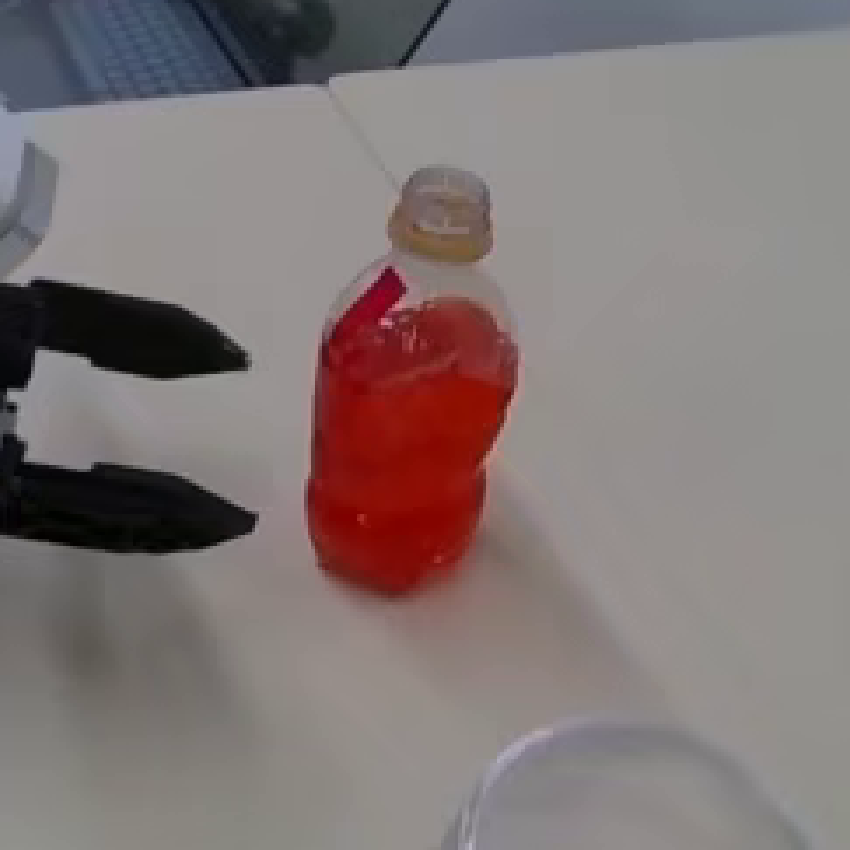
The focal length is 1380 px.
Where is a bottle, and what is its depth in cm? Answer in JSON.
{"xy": [418, 344], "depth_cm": 42.0}
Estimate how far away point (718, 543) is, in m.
0.52
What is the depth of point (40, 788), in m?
0.41
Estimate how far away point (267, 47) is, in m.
1.07
